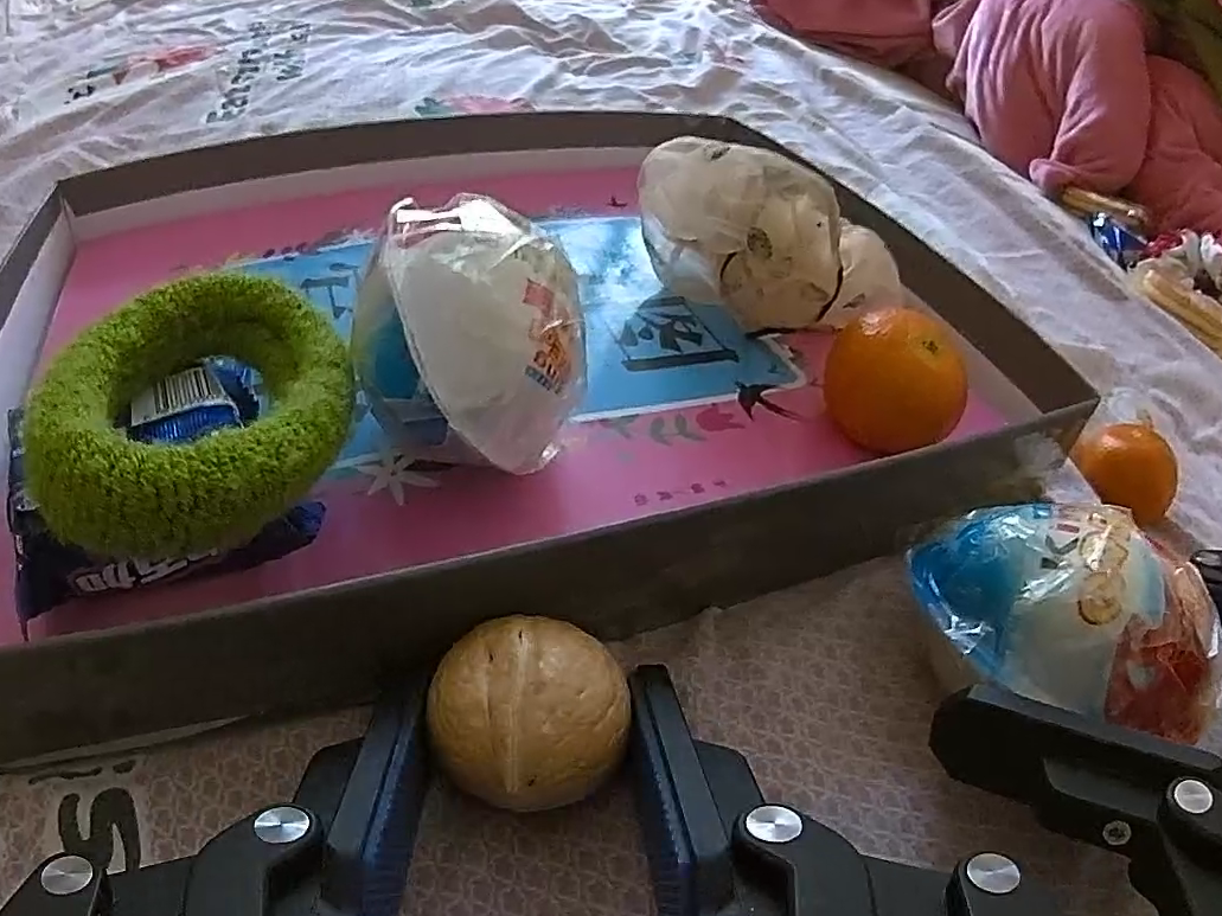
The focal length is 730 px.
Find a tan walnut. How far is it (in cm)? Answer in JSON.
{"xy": [528, 728], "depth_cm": 10.0}
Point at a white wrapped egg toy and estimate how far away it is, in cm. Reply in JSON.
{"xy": [478, 337], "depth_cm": 13.6}
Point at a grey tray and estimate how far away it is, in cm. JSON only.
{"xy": [312, 645], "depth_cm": 11.1}
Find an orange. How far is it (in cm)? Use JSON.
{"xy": [895, 378], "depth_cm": 16.5}
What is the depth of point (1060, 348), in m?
0.256
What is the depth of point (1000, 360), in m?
0.202
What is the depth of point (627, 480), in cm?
17.0
